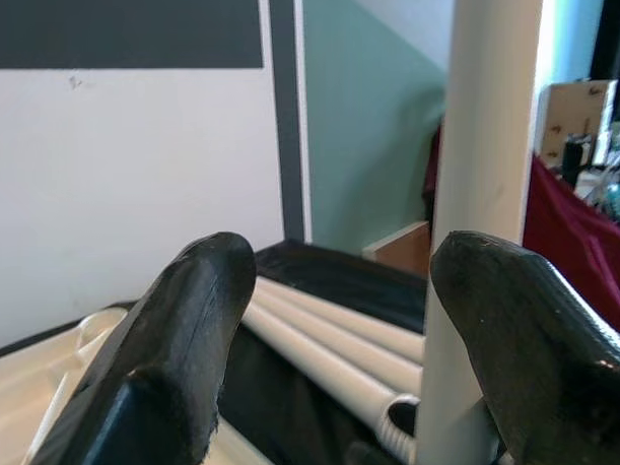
Query: how far is it the point at <257, 342> to the point at <351, 417>
Answer in metres.
Result: 0.159 m
Query: How far does the camera sit from the point at <72, 69>? Answer in metres.
Result: 0.567 m
Query: Tell me how far into the scene the point at <559, 317> sits, measured from the camera. Answer in metres.
Result: 0.061 m
Query: Find the depth of the point at <499, 399>. Answer in metres.
Result: 0.074 m
